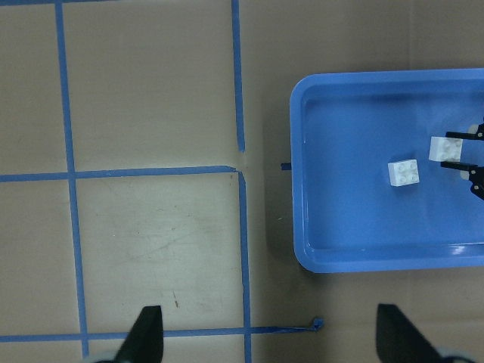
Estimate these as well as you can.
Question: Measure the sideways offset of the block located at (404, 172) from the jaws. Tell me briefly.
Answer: 20.2 cm right or so.

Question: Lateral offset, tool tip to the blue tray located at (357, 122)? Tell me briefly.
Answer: 14.3 cm right, roughly.

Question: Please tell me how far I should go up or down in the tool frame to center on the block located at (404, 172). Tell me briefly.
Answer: 3.6 cm up in the tool frame.

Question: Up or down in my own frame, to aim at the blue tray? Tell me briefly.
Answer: The gripper should go up.

